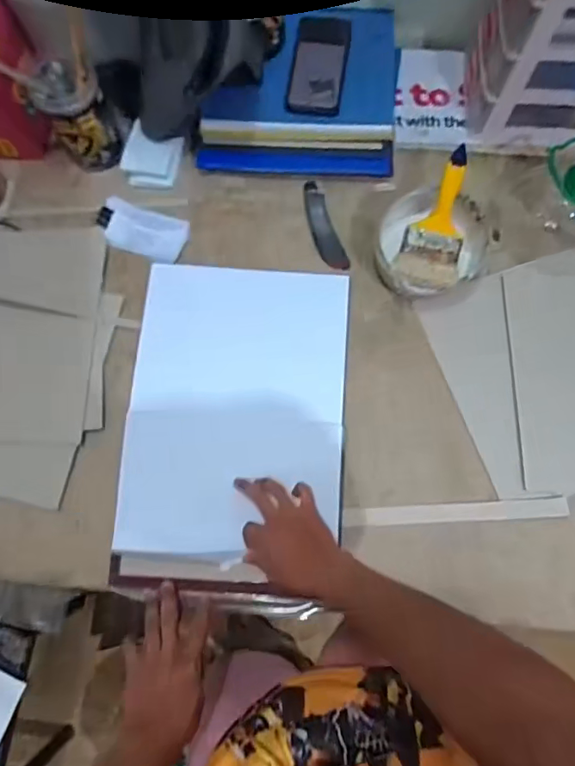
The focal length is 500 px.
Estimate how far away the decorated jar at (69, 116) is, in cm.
69.7
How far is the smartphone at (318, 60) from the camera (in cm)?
73.2
